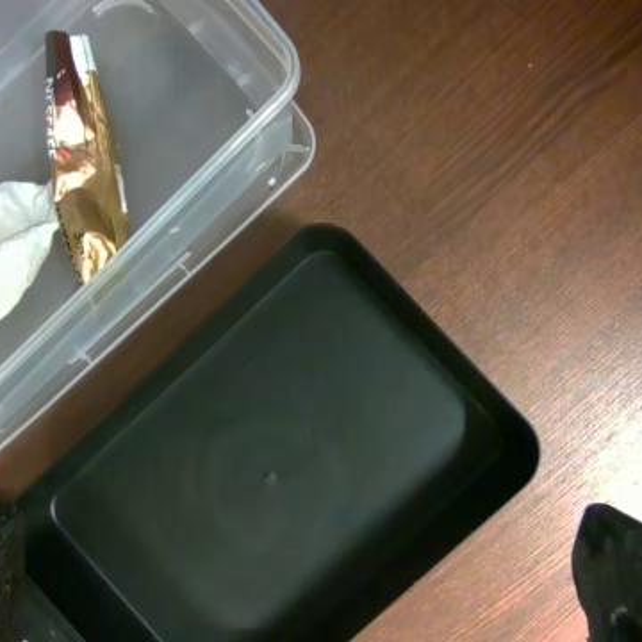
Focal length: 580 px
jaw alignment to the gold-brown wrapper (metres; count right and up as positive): (-0.12, 0.03)
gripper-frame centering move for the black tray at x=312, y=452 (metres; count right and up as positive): (0.01, -0.15)
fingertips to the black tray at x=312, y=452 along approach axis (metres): 0.22
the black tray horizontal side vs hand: right
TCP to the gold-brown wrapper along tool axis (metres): 0.27
